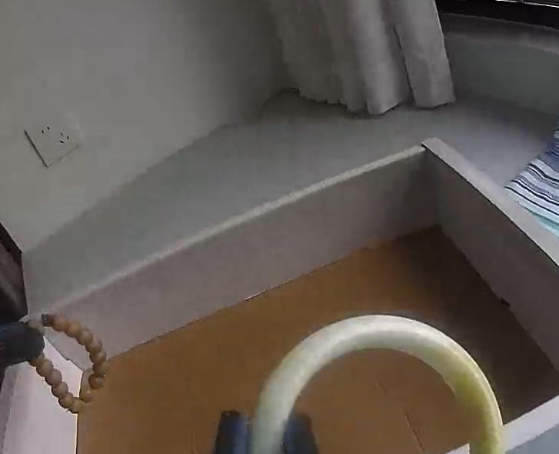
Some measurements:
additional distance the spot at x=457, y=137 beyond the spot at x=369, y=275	0.176 metres
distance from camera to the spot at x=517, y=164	0.563 metres
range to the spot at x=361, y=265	0.497 metres
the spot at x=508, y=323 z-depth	0.377 metres
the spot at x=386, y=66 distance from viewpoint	0.739 metres
